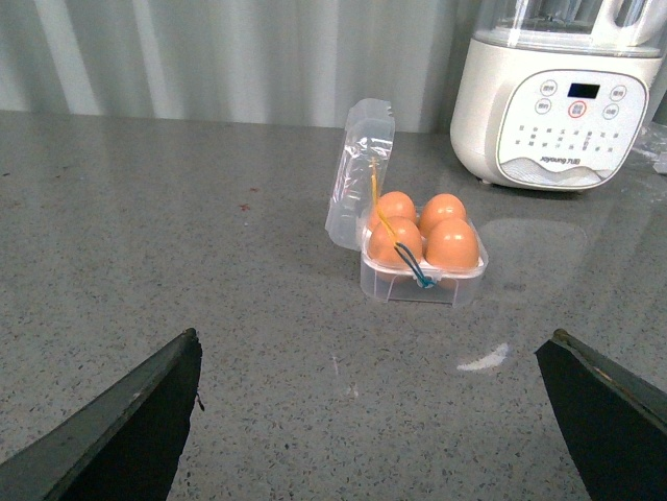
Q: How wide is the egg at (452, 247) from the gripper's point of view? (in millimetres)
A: Best guess: 38 millimetres.
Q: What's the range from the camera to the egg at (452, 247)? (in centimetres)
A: Estimated at 31.1 centimetres.
